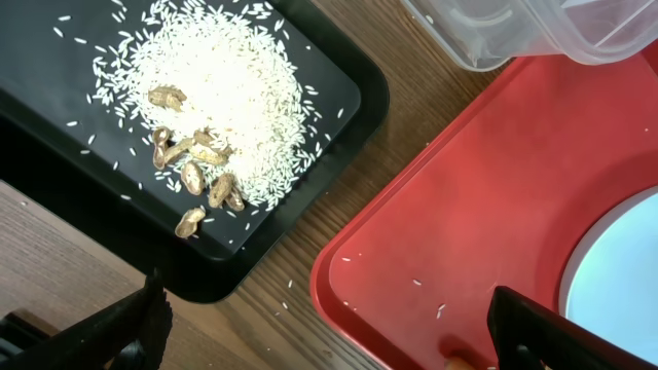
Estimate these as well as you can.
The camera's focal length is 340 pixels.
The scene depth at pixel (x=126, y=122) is 8.6 inches.
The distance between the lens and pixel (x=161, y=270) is 8.7 inches.
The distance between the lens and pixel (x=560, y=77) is 8.9 inches.
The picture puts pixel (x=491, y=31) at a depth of 8.2 inches.
